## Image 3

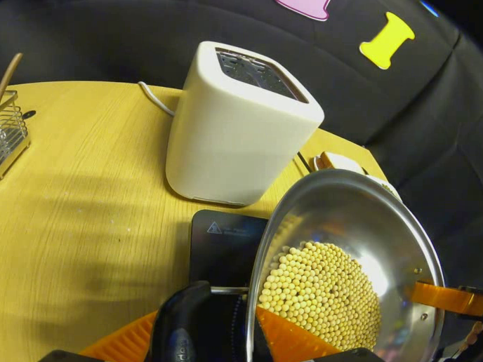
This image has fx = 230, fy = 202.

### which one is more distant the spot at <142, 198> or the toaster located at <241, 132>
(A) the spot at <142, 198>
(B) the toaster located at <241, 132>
A

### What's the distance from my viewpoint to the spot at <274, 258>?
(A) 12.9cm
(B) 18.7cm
B

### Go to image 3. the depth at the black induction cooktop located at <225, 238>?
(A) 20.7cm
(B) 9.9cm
A

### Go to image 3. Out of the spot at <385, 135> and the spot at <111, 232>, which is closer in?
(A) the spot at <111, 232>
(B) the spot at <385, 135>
A

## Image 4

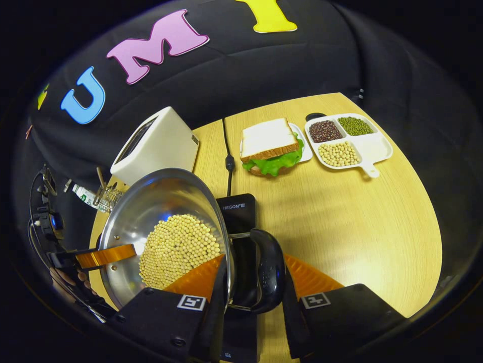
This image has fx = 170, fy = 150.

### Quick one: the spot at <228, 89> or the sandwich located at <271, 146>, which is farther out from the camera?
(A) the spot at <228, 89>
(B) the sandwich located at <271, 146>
A

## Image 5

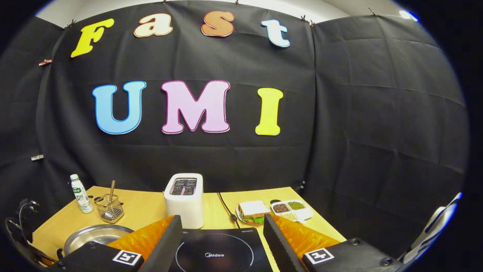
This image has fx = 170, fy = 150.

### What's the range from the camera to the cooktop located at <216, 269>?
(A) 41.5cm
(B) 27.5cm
B

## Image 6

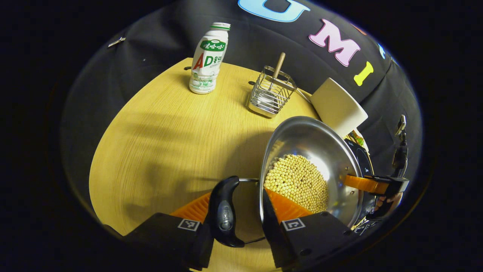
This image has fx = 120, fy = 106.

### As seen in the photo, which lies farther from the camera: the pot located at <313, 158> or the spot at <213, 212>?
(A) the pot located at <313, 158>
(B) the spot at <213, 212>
A

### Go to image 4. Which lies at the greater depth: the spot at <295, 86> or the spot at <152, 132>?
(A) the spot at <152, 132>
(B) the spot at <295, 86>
B

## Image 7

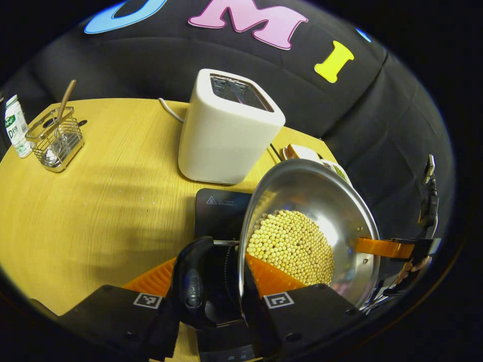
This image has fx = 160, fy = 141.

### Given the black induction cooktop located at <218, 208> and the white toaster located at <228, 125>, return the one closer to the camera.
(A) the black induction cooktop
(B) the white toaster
B

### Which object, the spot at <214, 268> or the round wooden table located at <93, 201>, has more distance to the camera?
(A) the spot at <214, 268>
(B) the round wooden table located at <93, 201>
B

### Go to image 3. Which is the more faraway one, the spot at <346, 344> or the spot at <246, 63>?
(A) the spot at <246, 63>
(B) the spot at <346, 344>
A

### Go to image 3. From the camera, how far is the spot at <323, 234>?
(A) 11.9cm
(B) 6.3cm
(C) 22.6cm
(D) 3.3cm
C

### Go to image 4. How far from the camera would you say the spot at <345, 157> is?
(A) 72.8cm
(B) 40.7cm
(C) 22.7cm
C

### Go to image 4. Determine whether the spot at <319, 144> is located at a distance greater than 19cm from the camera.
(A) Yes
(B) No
A

